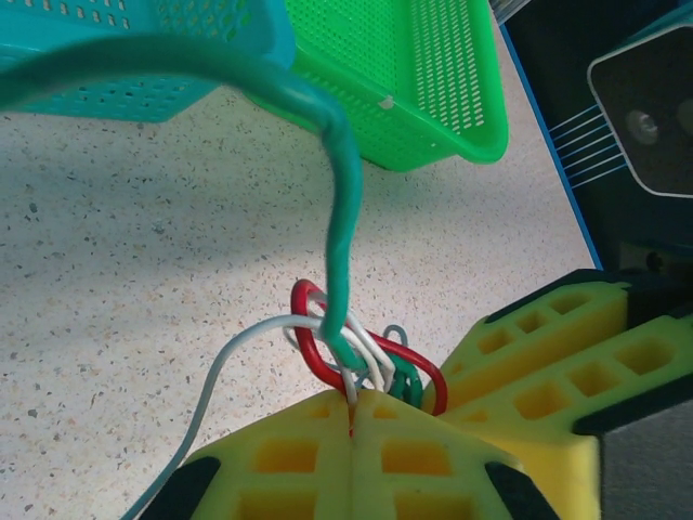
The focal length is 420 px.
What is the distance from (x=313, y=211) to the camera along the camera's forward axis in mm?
341

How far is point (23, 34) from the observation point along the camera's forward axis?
146mm

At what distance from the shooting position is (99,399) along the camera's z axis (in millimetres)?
214

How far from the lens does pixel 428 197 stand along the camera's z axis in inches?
17.49

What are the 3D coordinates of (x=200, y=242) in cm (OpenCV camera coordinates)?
(-9.5, -1.1, 27.5)

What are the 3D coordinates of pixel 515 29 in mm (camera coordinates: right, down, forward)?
(316, -427, 777)

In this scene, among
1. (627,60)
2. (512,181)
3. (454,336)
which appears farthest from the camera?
(512,181)

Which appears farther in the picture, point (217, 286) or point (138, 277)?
point (217, 286)

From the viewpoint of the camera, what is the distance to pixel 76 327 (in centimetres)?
21.7

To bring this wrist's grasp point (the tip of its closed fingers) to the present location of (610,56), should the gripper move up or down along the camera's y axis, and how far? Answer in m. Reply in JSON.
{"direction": "up", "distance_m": 0.088}

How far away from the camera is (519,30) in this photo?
774 millimetres

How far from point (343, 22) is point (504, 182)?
28.5 cm

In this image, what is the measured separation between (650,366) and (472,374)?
3.9cm

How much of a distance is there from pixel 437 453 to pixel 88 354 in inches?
8.29

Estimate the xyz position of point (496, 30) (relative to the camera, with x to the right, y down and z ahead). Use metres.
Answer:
(0.261, -0.398, 0.727)

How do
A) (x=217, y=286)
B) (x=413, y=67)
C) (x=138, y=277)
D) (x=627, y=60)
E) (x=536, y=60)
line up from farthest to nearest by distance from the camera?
1. (x=536, y=60)
2. (x=413, y=67)
3. (x=217, y=286)
4. (x=138, y=277)
5. (x=627, y=60)

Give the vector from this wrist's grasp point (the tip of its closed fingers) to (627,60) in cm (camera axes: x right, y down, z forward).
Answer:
(7.0, -8.5, 1.3)

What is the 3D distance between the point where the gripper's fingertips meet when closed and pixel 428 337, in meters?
0.295

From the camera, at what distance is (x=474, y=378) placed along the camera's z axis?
11.1 centimetres

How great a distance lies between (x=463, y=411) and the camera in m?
0.100

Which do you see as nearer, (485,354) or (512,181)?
(485,354)

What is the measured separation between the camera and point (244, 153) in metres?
0.318

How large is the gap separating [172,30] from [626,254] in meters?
0.296

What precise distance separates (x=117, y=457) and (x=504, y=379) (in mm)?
198

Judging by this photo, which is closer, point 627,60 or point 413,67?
point 627,60

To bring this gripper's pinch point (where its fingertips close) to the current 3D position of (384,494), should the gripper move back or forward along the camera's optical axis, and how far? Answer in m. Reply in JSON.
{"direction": "back", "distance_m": 0.037}

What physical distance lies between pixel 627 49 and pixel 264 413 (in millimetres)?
250
